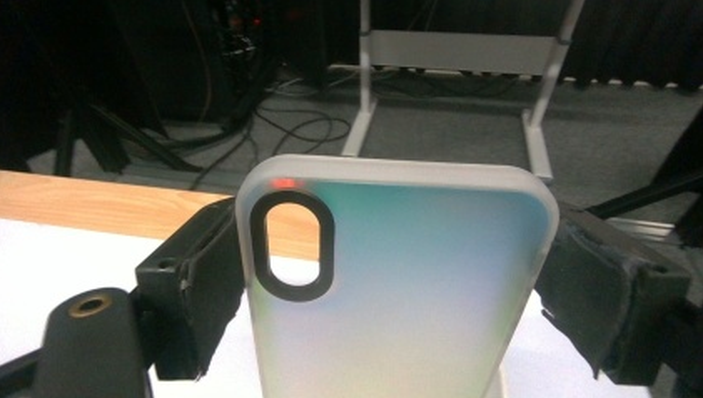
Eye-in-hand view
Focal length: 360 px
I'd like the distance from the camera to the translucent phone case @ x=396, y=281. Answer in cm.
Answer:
8.2 centimeters.
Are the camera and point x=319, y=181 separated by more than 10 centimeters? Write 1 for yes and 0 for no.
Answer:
0
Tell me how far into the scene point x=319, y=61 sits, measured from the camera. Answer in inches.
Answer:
62.2 inches.
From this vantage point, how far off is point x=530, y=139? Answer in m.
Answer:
1.510 meters.
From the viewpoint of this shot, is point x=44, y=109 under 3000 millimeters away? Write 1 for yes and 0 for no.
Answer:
1
